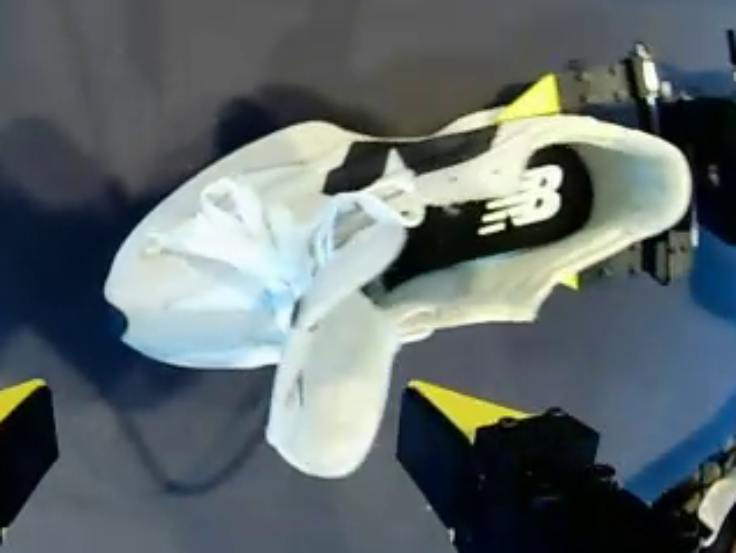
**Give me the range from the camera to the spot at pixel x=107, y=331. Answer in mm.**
256 millimeters

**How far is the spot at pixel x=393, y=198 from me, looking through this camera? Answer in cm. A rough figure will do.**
20 centimeters

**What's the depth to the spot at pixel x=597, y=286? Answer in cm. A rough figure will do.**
34 centimeters

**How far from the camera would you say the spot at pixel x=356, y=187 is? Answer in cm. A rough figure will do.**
20 centimeters

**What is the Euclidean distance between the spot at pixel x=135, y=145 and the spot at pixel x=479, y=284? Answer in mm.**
191 millimeters

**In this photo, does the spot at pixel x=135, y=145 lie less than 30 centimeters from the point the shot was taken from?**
Yes

